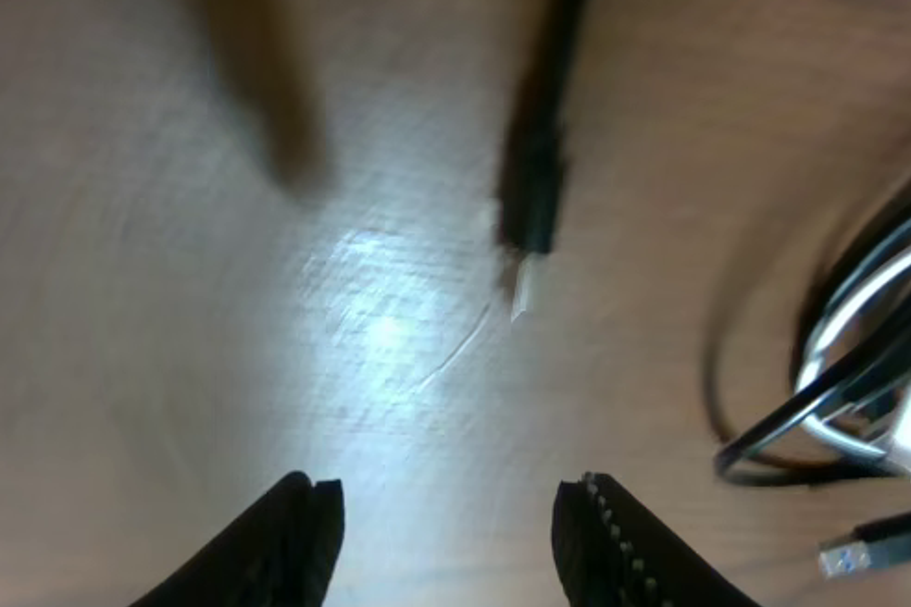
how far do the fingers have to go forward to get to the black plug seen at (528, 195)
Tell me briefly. Estimated 44mm.
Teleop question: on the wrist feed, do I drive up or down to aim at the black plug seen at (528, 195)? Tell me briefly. Up.
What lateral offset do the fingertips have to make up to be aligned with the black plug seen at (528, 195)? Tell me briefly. Around 17mm right.
